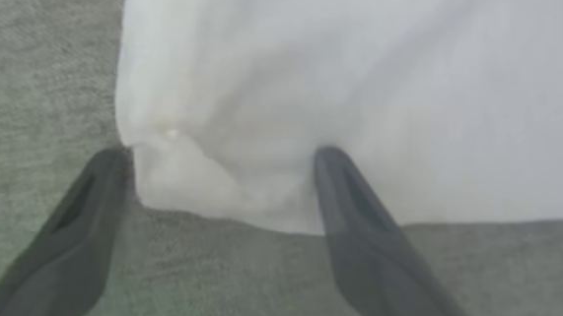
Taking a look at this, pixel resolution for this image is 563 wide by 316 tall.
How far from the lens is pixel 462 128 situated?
0.333 ft

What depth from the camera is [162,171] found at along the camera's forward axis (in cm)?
9.5

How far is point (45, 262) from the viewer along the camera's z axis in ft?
0.233

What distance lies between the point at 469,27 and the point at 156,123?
0.219 ft

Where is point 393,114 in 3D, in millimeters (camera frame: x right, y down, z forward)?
(23, -9, 101)

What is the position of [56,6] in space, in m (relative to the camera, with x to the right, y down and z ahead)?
(-0.045, -0.030, 0.091)

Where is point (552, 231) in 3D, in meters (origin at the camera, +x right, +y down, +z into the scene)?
(0.056, 0.015, 0.106)

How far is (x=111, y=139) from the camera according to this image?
95mm

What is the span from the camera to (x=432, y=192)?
0.103 metres

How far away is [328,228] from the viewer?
0.296 feet

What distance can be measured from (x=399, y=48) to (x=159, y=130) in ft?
0.169

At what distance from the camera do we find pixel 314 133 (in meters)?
0.100

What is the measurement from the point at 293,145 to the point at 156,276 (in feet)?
0.129

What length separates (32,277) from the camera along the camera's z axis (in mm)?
69

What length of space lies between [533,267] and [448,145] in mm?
32

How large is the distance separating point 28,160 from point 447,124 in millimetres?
86

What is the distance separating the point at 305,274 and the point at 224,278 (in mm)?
17

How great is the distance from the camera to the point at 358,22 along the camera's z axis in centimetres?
9.7
